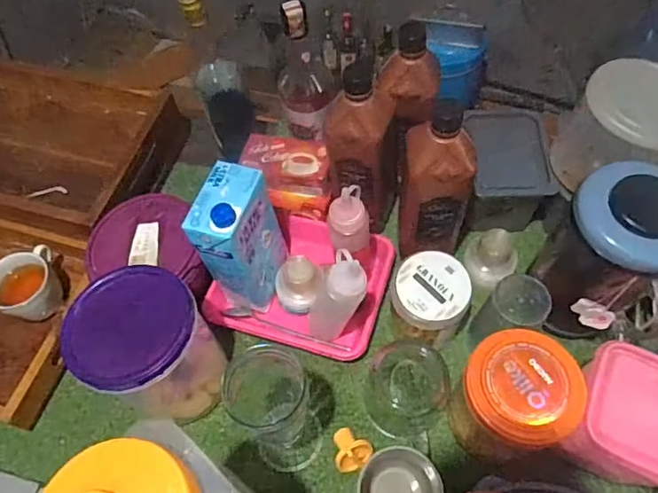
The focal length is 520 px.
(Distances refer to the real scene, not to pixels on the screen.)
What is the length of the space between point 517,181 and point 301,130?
30.2cm

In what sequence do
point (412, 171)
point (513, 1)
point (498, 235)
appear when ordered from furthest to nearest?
point (513, 1), point (498, 235), point (412, 171)

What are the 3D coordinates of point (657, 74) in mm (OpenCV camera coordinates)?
(345, -181, 545)

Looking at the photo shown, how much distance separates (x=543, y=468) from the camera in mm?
570

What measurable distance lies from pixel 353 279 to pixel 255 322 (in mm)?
198

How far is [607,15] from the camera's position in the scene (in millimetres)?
1636

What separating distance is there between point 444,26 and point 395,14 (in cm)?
36.6

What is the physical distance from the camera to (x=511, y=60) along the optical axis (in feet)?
5.950

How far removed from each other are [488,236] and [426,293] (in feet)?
0.414

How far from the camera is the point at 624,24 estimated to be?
1.635 metres

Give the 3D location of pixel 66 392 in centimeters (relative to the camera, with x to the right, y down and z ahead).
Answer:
(-34.3, 19.1, 67.8)

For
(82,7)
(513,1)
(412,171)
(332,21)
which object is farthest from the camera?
(82,7)

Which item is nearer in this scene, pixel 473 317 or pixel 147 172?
pixel 473 317

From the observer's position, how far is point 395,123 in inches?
25.68

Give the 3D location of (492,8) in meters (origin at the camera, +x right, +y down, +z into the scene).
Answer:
(0.547, -0.796, 1.732)

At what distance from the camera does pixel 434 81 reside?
0.612 meters

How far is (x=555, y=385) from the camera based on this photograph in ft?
1.575

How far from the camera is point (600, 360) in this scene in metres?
0.506

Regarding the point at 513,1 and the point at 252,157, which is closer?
the point at 252,157

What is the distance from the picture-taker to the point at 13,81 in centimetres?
86.0

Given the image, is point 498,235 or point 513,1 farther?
point 513,1

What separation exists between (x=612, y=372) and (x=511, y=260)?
20.5 centimetres

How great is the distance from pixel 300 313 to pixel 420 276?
0.187 meters
